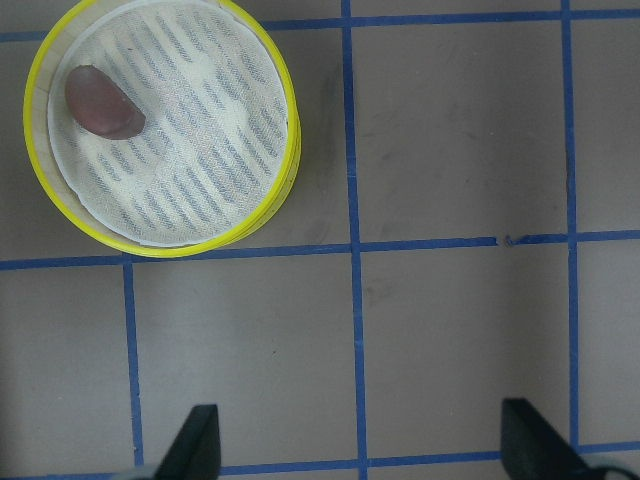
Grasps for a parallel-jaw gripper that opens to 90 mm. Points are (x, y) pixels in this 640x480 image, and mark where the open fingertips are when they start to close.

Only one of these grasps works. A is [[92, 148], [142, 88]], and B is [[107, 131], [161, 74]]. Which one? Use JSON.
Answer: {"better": "A", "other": "finger_hits_object"}

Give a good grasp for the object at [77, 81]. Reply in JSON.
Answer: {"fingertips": [[77, 133], [134, 82]]}

